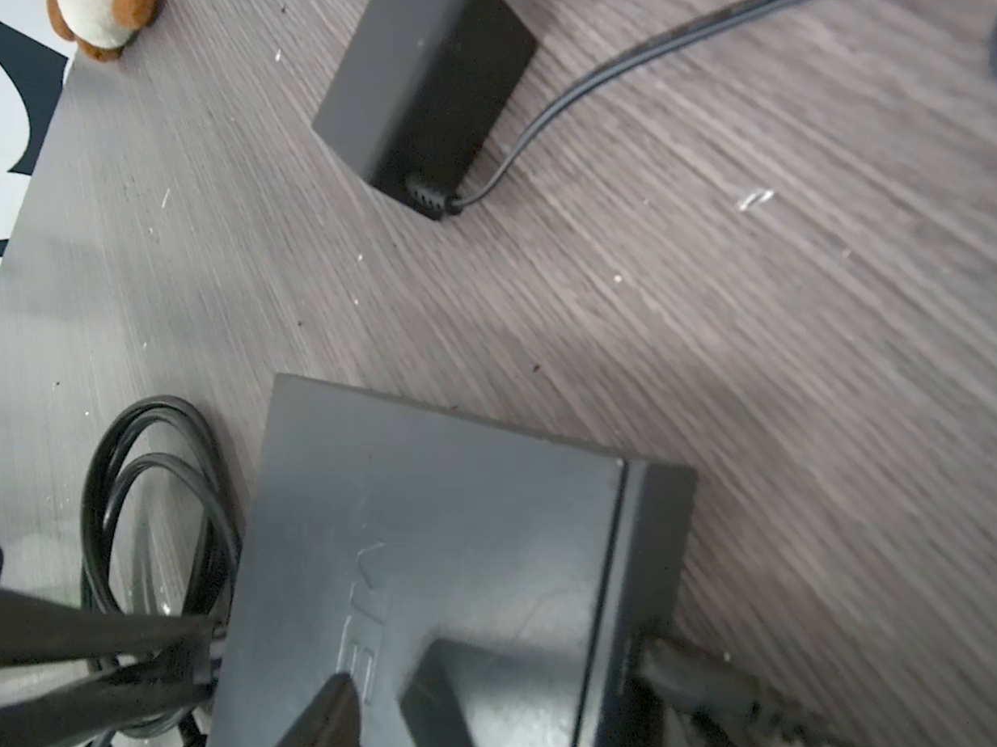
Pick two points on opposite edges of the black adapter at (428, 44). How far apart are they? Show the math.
Real span ≈ 4.0 cm
Opposite edges: (364, 12), (513, 87)
Span in the image = √((513 − 364)² + (87 − 12)²) = 167 px
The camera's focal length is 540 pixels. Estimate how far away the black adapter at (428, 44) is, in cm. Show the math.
Depth = focal length × real span / span in the image = 540 × 4.0 / 167 = 12.9 cm
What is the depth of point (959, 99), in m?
0.083
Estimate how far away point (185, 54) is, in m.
0.271
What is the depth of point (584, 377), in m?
0.115
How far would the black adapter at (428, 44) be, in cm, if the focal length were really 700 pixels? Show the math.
Depth = focal length × real span / span in the image = 700 × 4.0 / 167 = 16.8 cm
